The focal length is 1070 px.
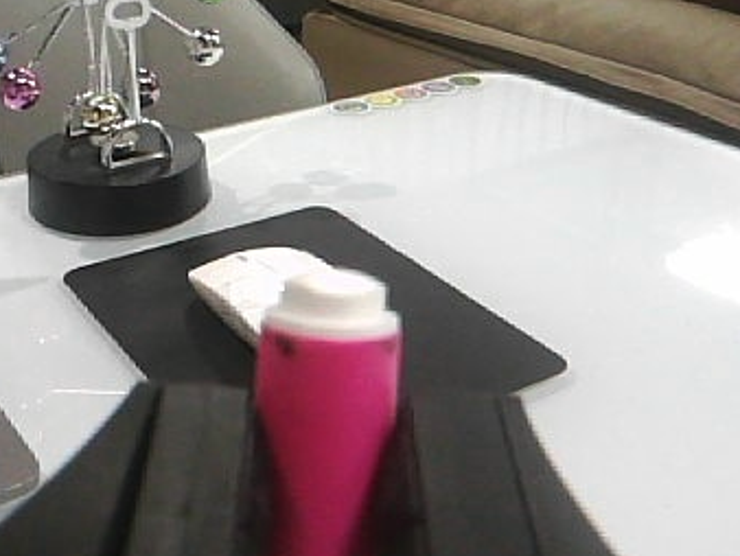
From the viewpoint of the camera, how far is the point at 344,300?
108 mm

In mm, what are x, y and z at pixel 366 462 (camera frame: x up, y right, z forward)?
(-19, 0, 110)

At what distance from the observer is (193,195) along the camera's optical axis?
61.6cm

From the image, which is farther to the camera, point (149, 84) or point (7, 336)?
point (149, 84)

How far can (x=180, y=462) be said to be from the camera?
100mm

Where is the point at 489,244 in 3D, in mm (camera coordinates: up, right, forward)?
(19, 66, 595)

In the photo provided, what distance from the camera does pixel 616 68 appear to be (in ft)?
4.127

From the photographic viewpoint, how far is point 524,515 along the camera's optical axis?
0.094 meters

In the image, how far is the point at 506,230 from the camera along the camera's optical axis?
610 mm

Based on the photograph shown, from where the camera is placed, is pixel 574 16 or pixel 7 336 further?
pixel 574 16

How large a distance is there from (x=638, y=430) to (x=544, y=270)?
0.458 ft

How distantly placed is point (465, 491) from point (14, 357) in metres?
0.421

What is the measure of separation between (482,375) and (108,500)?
0.390 metres

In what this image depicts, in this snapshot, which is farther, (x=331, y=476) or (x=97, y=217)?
(x=97, y=217)

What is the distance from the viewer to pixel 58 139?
0.637 m

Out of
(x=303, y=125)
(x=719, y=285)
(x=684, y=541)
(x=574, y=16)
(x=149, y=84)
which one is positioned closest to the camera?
(x=684, y=541)

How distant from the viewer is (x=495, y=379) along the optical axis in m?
0.471

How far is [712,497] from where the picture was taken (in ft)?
1.345

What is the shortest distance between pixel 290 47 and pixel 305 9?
0.975 m

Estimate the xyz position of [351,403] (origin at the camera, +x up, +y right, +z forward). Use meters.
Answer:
(-0.012, -0.002, 0.108)

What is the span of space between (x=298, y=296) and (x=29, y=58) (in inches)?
30.03

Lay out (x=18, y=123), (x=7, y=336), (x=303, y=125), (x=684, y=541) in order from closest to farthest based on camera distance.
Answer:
(x=684, y=541)
(x=7, y=336)
(x=303, y=125)
(x=18, y=123)

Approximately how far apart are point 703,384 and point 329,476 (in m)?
0.398
